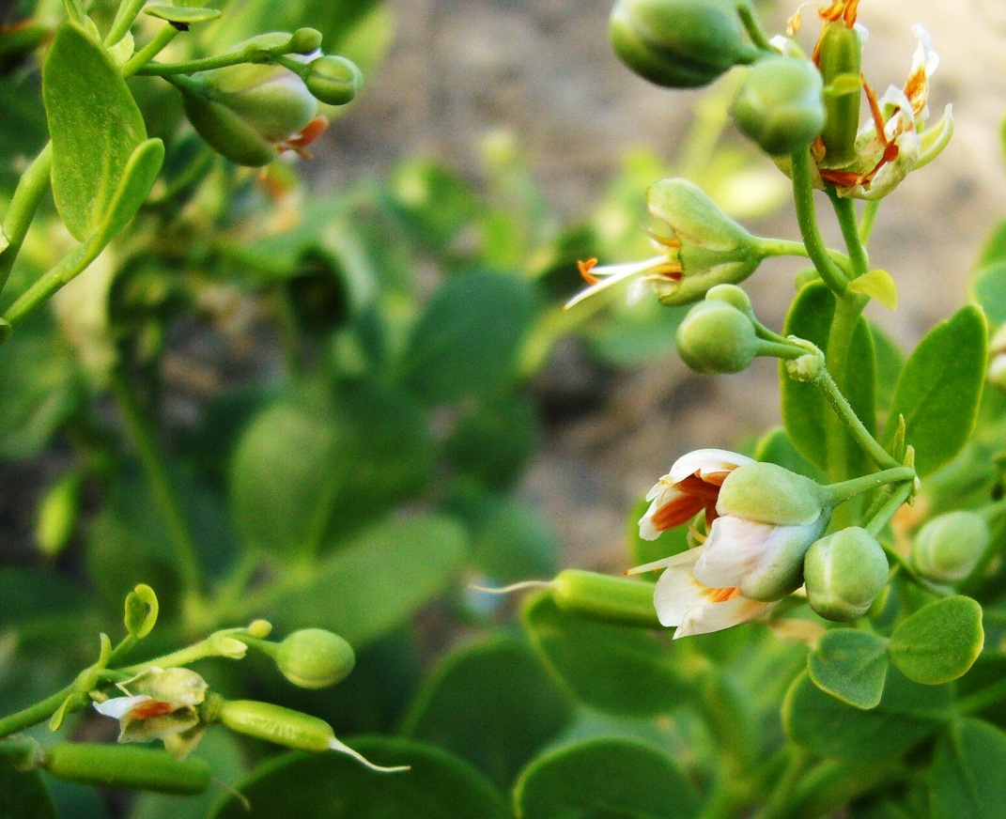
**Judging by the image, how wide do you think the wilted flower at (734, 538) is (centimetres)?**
1.0 cm

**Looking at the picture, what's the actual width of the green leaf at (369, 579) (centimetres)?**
1.0 cm

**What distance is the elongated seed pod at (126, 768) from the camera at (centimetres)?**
9.4 cm

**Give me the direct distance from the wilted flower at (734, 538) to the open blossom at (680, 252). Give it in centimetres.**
1.9 cm

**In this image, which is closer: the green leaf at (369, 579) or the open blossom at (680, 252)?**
the open blossom

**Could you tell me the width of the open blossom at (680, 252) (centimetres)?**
0.8 cm

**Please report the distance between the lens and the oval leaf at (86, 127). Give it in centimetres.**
9.1 cm

